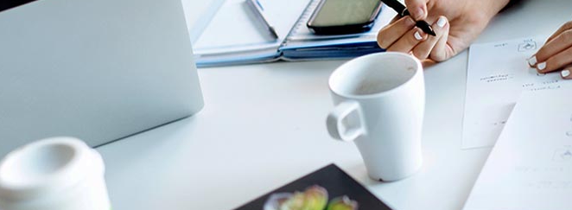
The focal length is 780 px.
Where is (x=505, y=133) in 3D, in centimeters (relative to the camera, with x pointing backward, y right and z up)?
(-80, 23, -3)

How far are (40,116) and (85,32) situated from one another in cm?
12

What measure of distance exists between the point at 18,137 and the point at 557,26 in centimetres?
69

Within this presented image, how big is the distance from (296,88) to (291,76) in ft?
0.13

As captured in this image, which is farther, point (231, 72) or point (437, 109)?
point (231, 72)

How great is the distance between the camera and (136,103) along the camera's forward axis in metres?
0.97

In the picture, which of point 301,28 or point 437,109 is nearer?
point 437,109

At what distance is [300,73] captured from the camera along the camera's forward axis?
1061 millimetres

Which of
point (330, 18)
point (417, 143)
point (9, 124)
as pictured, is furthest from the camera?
point (330, 18)

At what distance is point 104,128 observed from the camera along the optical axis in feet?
3.18

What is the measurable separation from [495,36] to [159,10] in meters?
0.45

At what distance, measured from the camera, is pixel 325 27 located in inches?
42.2

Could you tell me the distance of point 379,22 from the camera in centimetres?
108

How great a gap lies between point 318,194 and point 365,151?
7.4 inches

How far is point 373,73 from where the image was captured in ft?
2.59

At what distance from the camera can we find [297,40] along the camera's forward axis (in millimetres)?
1095

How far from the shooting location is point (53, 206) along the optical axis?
2.03 feet

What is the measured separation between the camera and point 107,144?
0.98 meters

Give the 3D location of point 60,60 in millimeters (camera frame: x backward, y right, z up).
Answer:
(-910, -254, 51)

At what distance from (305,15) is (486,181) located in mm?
499

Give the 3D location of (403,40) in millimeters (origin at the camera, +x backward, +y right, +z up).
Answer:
(-978, 150, 82)

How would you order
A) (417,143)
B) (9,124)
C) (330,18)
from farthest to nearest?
(330,18)
(9,124)
(417,143)

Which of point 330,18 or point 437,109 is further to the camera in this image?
point 330,18
